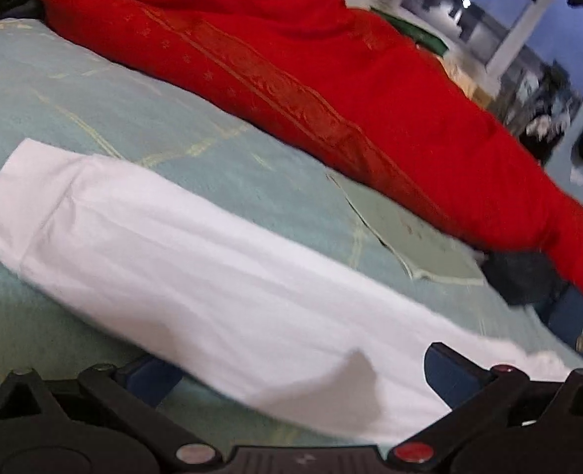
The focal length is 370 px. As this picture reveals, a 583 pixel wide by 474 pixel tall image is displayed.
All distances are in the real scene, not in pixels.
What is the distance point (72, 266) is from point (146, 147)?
144 mm

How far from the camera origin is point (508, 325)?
0.374 metres

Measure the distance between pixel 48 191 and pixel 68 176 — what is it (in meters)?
0.016

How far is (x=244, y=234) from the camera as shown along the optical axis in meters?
0.207

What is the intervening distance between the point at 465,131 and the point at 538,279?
27.4 cm

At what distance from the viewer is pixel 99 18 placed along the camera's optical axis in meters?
0.347

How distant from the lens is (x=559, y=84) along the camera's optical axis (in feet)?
4.380

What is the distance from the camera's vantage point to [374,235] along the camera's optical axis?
0.353 meters

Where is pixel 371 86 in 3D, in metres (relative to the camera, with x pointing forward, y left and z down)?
(0.470, -0.107, -0.207)

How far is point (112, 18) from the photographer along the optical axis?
0.348 m

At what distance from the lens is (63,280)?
0.394ft

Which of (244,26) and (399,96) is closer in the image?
(244,26)

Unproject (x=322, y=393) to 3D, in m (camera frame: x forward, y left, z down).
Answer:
(0.150, -0.013, 0.067)

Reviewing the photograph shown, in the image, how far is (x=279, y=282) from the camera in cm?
19.3

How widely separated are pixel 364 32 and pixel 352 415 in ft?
2.093

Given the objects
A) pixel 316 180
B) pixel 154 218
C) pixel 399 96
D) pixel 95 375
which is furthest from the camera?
pixel 399 96

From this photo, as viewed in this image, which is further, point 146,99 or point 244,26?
point 244,26

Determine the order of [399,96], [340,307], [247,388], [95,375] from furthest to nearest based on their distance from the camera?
[399,96]
[340,307]
[247,388]
[95,375]

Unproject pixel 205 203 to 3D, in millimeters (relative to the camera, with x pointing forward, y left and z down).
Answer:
(206, 49, -19)

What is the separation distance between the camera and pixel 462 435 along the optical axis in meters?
0.059

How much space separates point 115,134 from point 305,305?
18.0cm

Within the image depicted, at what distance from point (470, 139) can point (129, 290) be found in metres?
0.591

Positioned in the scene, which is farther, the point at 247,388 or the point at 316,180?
the point at 316,180
